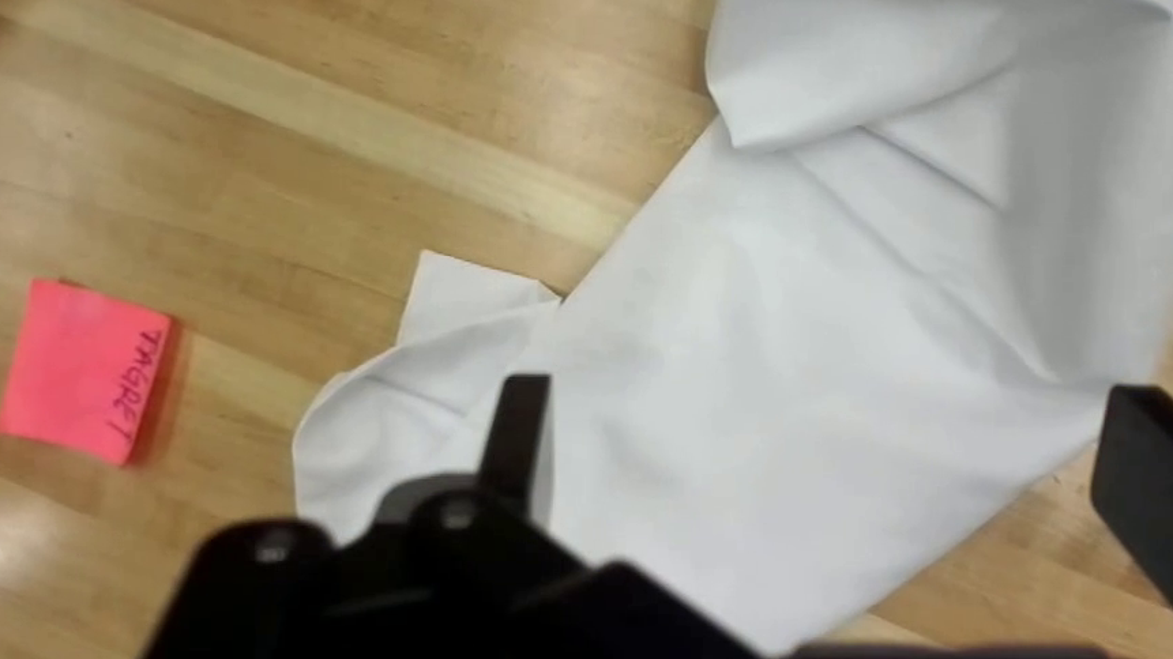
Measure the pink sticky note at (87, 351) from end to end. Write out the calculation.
Real span ≈ 7.6 cm
Opposite edges: (61, 444), (103, 296)
Span in pixels = √((103 - 61)² + (444 - 296)²) = 154 px
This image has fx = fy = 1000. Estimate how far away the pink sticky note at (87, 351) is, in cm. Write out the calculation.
Distance = focal length × real span / span in pixels = 1000 × 7.6 / 154 = 49.4 cm
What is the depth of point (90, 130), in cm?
46.7
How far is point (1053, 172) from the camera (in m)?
0.386
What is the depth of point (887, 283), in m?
0.423
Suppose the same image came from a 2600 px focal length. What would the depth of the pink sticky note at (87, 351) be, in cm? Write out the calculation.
Distance = focal length × real span / span in pixels = 2600 × 7.6 / 154 = 128.3 cm
